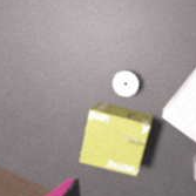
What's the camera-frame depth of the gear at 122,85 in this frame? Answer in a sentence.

Along the camera's viewing axis, the gear at 122,85 is 32.2 centimetres out.

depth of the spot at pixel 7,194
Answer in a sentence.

Looking through the camera, the spot at pixel 7,194 is about 125.6 centimetres away.

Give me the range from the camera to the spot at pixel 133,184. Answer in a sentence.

The camera sees the spot at pixel 133,184 at a depth of 37.1 centimetres.

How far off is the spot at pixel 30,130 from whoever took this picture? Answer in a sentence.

The camera is separated from the spot at pixel 30,130 by 39.7 centimetres.

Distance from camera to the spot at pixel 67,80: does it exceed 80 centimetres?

no

